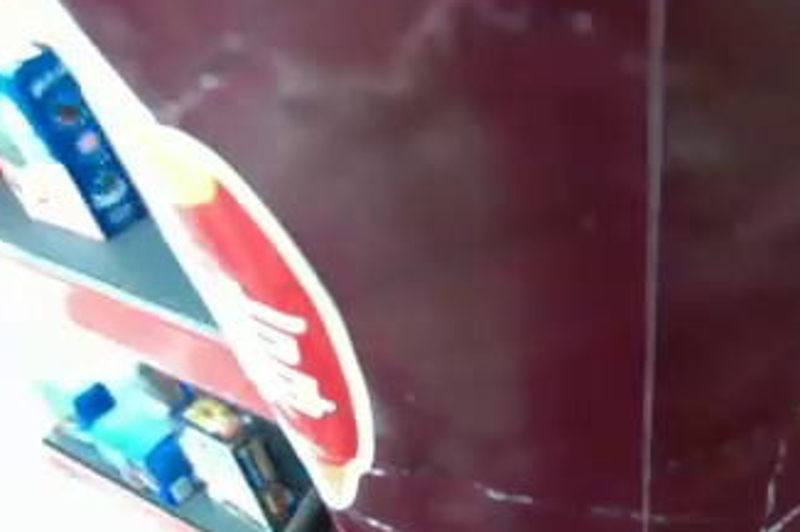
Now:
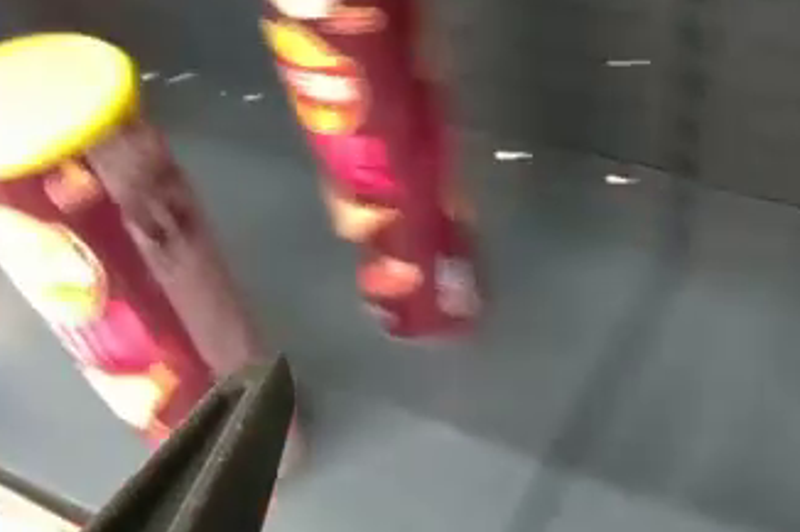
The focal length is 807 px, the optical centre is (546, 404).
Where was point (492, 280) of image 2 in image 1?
hidden
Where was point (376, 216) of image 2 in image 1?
hidden
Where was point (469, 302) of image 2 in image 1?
hidden
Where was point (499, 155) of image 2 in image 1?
hidden
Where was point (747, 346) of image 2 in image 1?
out of view
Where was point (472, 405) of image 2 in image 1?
hidden
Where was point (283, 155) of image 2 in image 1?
hidden
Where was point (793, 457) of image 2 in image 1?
out of view
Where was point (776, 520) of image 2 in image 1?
out of view
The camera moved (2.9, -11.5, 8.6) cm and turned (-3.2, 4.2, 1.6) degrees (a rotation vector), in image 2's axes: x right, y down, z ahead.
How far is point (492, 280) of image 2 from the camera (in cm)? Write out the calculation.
In image 1: hidden, so can't triangulate
Estimated depth ≈ 50.1 cm
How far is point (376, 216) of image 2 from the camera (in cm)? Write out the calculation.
In image 1: hidden, so can't triangulate
Estimated depth ≈ 38.9 cm
